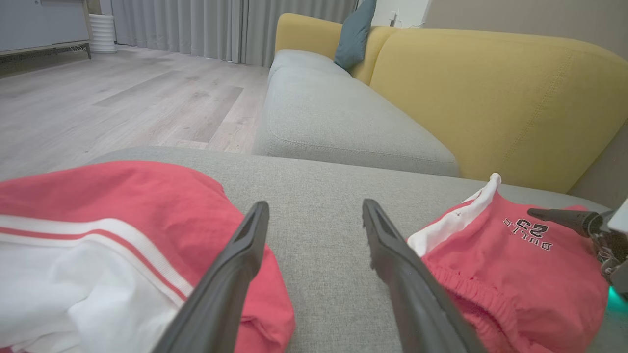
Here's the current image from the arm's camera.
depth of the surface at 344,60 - 175.0 centimetres
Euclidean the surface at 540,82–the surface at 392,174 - 44.3 centimetres
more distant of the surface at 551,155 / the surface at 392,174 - the surface at 551,155
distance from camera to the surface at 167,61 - 256.3 centimetres
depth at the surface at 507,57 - 60.4 centimetres
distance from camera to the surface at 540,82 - 51.9 centimetres
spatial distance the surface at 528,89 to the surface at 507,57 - 13.2 centimetres
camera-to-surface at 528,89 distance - 53.7 centimetres
